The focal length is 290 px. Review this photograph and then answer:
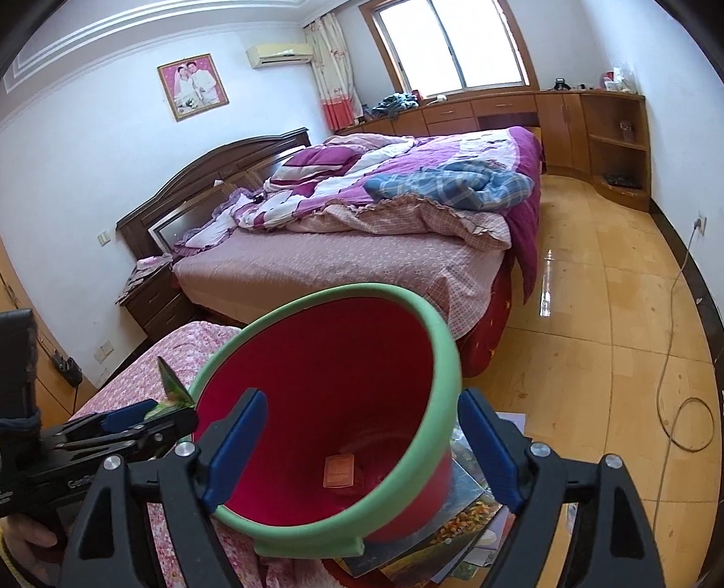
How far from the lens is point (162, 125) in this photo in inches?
64.76

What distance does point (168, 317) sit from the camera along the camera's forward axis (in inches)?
64.17

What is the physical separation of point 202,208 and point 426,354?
7.500ft

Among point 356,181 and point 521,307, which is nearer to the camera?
point 521,307

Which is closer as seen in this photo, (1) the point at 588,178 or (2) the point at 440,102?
(1) the point at 588,178

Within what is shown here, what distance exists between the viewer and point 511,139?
43.50 inches

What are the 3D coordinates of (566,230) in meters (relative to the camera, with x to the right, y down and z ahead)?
(1.133, -0.378, 1.276)

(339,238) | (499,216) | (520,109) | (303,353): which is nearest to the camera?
(303,353)

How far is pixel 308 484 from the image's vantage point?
0.316 m

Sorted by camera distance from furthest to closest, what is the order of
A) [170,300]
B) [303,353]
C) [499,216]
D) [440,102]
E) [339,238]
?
[440,102] > [170,300] > [339,238] > [499,216] > [303,353]

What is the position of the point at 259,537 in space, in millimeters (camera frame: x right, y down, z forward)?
(-63, 147, 119)

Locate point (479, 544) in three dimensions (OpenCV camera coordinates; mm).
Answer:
(146, 302, 227)

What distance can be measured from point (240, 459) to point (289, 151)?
307.5cm

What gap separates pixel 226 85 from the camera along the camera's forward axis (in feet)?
6.537

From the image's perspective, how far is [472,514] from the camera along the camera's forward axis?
0.264 m

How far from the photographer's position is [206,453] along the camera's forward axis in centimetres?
6.8

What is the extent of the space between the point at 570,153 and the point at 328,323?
2565 millimetres

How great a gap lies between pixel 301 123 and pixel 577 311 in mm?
3112

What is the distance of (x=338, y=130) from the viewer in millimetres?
3090

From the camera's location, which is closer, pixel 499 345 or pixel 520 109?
pixel 499 345

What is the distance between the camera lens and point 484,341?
63.1 cm

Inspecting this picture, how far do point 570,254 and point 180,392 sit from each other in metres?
1.496

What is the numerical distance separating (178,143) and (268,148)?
91.3 cm
